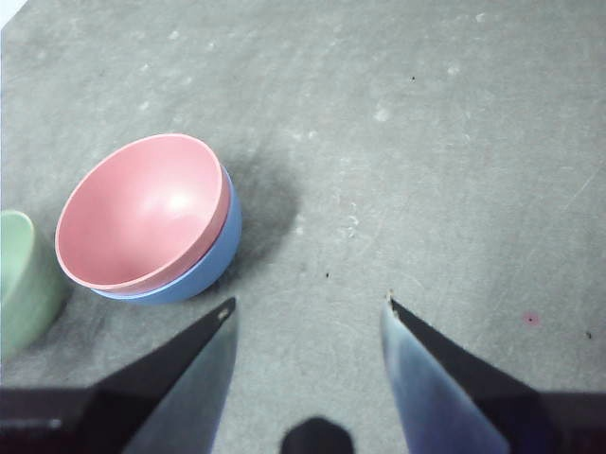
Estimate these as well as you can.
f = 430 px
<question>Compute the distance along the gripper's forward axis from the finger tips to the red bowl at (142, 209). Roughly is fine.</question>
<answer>Only counting the approach direction, the red bowl at (142, 209) is forward of the fingertip plane by 28cm.</answer>
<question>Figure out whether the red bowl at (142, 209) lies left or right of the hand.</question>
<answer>In this image, the red bowl at (142, 209) sits on the gripper's left.</answer>
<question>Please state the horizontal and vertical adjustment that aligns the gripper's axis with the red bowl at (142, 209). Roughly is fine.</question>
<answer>To center the red bowl at (142, 209) on the tool axis, the gripper moves 16cm to the left and 6cm down.</answer>
